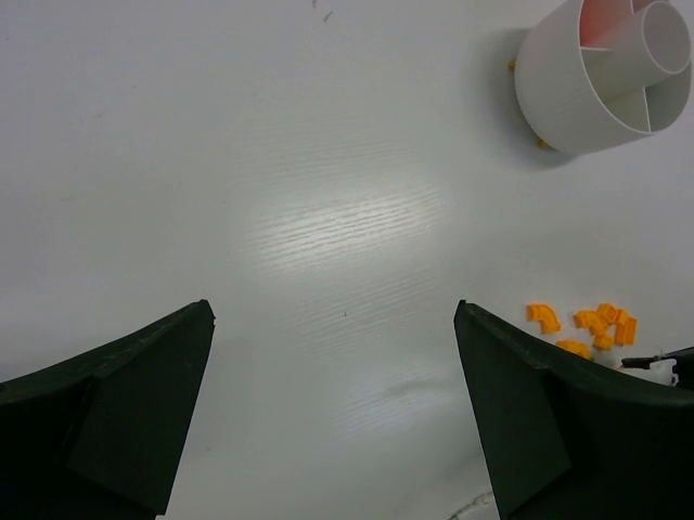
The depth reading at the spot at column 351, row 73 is 373 millimeters.
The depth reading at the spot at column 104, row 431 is 85 millimeters.
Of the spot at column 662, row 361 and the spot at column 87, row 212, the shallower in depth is the spot at column 87, row 212.
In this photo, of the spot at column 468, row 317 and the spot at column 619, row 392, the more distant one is the spot at column 468, row 317.
